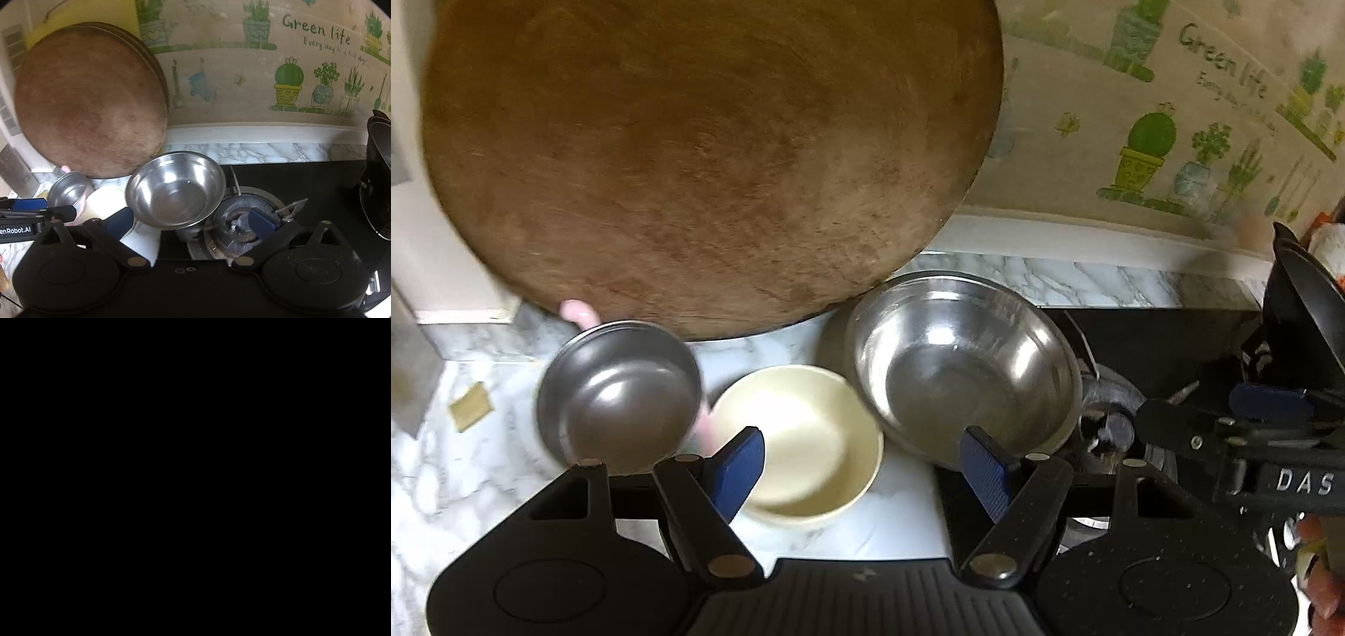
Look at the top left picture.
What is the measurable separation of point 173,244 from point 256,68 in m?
0.411

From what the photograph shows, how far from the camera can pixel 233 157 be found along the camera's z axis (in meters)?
0.459

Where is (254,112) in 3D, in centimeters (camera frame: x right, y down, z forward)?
(16.0, -13.8, 43.7)

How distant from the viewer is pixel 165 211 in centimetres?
35.8

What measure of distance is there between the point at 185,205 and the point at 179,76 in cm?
28.7

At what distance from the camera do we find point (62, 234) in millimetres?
64

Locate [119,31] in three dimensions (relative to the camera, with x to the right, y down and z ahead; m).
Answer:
(-0.114, -0.212, 0.212)

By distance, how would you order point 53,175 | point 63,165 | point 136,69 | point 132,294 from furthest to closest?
point 53,175, point 63,165, point 136,69, point 132,294

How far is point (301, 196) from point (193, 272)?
0.375 m

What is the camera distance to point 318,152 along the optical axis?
0.435m

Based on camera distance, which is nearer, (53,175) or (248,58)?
(248,58)

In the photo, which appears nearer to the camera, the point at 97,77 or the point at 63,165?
the point at 97,77

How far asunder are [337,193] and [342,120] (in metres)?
0.249

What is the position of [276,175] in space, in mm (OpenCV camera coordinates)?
(197, 23, 392)

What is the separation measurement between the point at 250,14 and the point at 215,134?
32.3cm

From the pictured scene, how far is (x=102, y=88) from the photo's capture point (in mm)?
269

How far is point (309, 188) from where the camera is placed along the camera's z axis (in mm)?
353

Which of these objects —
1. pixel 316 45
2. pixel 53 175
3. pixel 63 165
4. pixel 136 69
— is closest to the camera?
pixel 136 69

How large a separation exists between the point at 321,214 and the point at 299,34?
1.309ft

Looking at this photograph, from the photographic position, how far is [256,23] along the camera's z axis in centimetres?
27.7

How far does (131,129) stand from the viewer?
1.121ft

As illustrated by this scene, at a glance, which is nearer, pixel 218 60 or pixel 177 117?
pixel 218 60

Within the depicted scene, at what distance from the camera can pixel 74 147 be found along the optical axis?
36.5cm
